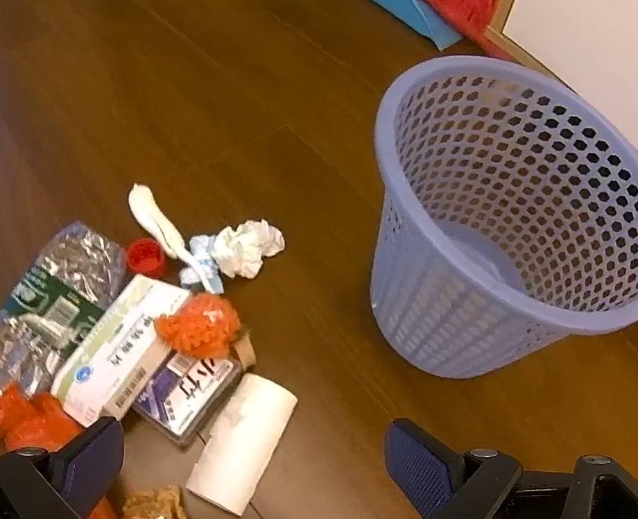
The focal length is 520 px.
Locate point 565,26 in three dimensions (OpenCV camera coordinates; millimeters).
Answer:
(277, -261, 484)

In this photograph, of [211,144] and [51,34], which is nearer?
[211,144]

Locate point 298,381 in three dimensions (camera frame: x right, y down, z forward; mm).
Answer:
(-17, 102, 427)

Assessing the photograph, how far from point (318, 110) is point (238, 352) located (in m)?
0.333

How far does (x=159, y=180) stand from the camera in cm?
52.3

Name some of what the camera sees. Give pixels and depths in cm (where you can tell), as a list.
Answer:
- orange net ball [203, 322]
- crushed clear bottle [47, 315]
- white paper roll [245, 447]: 36.6 cm
- lilac mesh basket [519, 211]
- white medicine box [120, 356]: 38.3 cm
- red plastic bag [26, 419]: 34.6 cm

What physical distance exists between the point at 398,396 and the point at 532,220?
196mm

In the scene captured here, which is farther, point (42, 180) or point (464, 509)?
point (42, 180)

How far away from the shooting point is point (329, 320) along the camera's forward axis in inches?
18.20

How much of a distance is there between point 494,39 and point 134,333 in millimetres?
527

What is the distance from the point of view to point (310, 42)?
27.21 inches

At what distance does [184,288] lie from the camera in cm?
43.5

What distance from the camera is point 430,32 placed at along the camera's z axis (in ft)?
2.383

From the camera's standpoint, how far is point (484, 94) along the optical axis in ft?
1.225

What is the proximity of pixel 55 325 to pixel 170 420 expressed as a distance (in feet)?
0.445

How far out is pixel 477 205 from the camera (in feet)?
1.519

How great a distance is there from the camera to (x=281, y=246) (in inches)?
19.20

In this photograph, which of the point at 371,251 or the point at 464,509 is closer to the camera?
the point at 464,509
